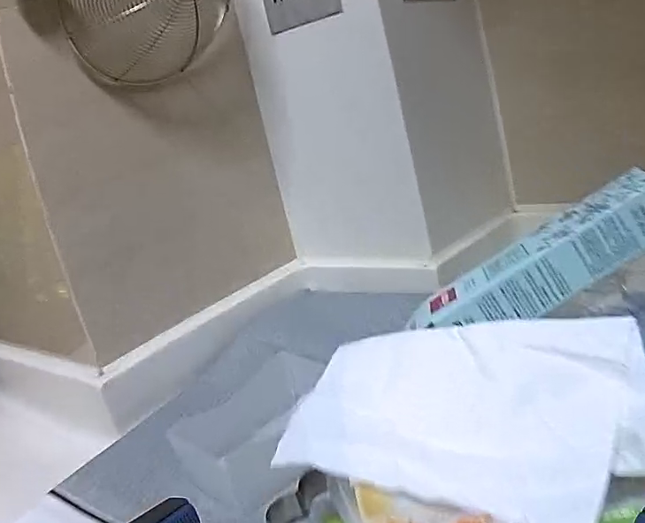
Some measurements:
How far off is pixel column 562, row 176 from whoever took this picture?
roughly 57.3 cm
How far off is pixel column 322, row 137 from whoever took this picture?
roughly 55.1 cm
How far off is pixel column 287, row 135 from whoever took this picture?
roughly 57.6 cm
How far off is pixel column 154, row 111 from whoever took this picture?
roughly 50.6 cm
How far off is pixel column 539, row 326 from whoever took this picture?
roughly 27.8 cm
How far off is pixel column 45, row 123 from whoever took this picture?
roughly 44.2 cm
